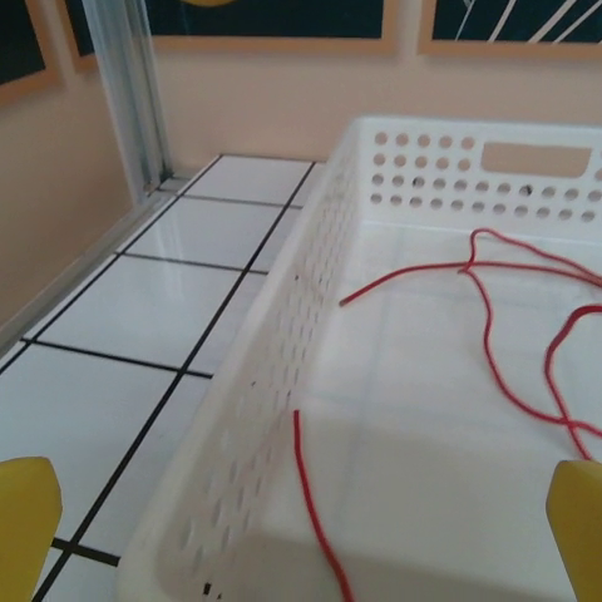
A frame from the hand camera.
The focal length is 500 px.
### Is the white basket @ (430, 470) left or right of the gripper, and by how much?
right: 56 mm

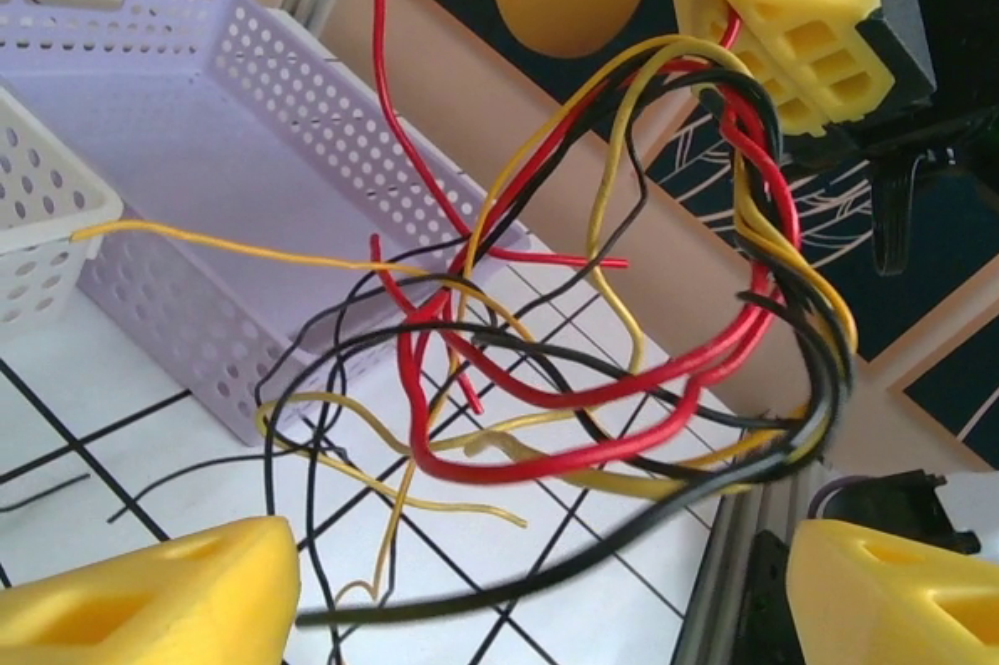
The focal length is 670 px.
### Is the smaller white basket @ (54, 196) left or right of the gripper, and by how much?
left: 223 mm

